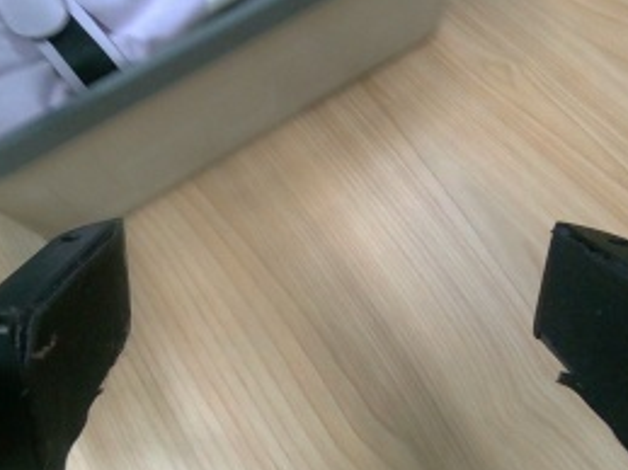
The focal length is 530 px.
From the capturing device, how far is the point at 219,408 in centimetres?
21.7

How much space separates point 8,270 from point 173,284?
0.277 ft

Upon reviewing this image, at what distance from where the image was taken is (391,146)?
0.262 metres

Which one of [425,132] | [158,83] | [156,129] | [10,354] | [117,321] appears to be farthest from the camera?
[425,132]

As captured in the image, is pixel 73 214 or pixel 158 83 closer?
pixel 158 83

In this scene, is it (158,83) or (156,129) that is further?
(156,129)

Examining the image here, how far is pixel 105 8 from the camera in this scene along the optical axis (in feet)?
0.738

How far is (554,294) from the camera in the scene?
9.1 centimetres

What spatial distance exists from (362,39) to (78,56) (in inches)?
4.98

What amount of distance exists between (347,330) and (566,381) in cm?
8.6

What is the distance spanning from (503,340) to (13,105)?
0.734 feet

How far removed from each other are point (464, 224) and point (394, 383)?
0.259 ft

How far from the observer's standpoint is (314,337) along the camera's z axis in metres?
0.227

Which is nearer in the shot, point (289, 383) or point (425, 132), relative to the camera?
point (289, 383)

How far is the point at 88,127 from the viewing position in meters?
0.184

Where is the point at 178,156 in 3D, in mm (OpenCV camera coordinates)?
(-62, -36, 236)

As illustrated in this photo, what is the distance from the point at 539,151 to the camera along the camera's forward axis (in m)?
0.257

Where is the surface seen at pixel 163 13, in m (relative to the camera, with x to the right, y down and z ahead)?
(-0.067, -0.098, 0.227)

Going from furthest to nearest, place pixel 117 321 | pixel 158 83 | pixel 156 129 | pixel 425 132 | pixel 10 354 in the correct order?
pixel 425 132
pixel 156 129
pixel 158 83
pixel 117 321
pixel 10 354

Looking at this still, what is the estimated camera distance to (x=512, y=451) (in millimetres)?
206

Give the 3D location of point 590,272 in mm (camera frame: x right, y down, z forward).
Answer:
(42, 6, 82)

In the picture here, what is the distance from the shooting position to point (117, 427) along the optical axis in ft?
0.708

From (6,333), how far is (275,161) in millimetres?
209
